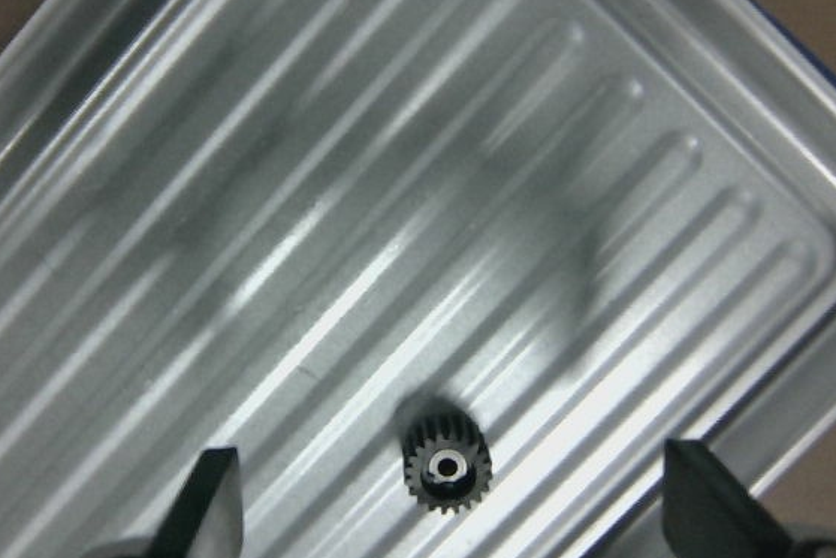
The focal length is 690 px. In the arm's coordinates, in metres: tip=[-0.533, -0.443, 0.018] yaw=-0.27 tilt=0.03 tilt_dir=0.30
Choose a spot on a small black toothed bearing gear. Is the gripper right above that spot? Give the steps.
Small black toothed bearing gear: at (447, 467)
Where the gripper would land: (447, 457)
Gap right in the picture ≈ 0.001 m
Gap up in the picture ≈ -0.004 m
Picture right, in the arm's axes = (cos(yaw), sin(yaw)) = (cos(-0.27), sin(-0.27)) = (0.964, -0.267)
Picture up, in the arm's axes = (-sin(yaw), cos(yaw)) = (0.267, 0.964)
Move = gap right × picture right + gap up × picture up = 0.001 × (0.964, -0.267) + (-0.004) × (0.267, 0.964) = (0.000, -0.004) m
Goal = tip + move = (-0.533, -0.443) + (0.000, -0.004) = (-0.533, -0.447) m
Distance to move = √(0.000² + (-0.004)²) = 0.004 m
Lined up (within 0.02 m)? 0.004 < 0.02, so yes
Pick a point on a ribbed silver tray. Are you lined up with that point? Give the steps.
Ribbed silver tray: at (361, 130)
Where the gripper would land: (447, 457)
Gap right in the picture ≈ -0.019 m
Gap up in the picture ≈ 0.077 m
Picture right, in the arm's axes = (cos(yaw), sin(yaw)) = (cos(-0.27), sin(-0.27)) = (0.964, -0.267)
Picture up, in the arm's axes = (-sin(yaw), cos(yaw)) = (0.267, 0.964)
Move = gap right × picture right + gap up × picture up = -0.019 × (0.964, -0.267) + 0.077 × (0.267, 0.964) = (0.002, 0.079) m
Goal = tip + move = (-0.533, -0.443) + (0.002, 0.079) = (-0.531, -0.364) m
Distance to move = √(0.002² + 0.079²) = 0.079 m
Lined up (within 0.02 m)? 0.079 ≥ 0.02, so no
